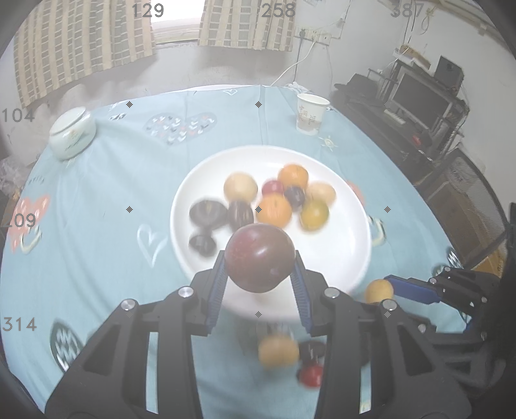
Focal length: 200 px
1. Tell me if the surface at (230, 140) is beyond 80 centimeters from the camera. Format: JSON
{"answer": false}
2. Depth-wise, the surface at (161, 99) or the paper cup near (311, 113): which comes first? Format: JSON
{"answer": "paper cup near (311, 113)"}
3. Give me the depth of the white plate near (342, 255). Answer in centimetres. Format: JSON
{"answer_cm": 23.8}
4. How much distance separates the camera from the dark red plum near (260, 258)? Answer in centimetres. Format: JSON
{"answer_cm": 9.6}
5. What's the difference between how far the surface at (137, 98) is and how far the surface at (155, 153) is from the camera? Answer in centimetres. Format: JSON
{"answer_cm": 14.4}
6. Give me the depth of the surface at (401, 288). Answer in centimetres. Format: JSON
{"answer_cm": 12.6}
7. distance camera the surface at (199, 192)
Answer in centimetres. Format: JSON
{"answer_cm": 25.5}
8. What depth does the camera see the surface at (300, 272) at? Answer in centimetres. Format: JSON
{"answer_cm": 9.9}
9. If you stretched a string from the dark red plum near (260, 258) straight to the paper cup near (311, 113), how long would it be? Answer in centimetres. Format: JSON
{"answer_cm": 37.4}
